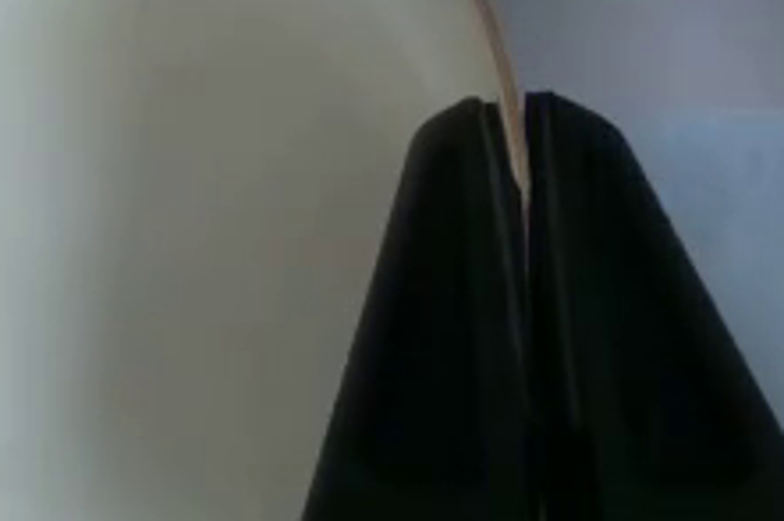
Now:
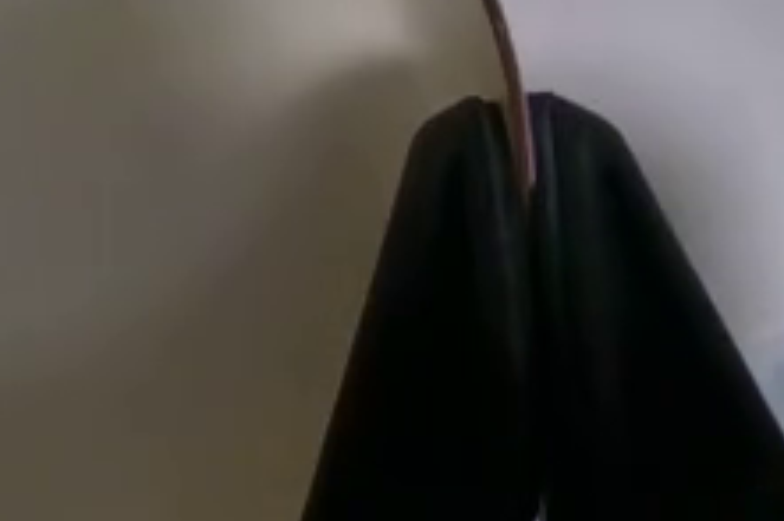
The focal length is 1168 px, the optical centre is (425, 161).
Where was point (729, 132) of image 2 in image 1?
out of view
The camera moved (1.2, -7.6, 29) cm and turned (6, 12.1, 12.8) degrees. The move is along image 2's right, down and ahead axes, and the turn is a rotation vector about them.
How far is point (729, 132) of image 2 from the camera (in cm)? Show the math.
In image 1: out of view, so can't triangulate
Estimated depth ≈ 14.4 cm
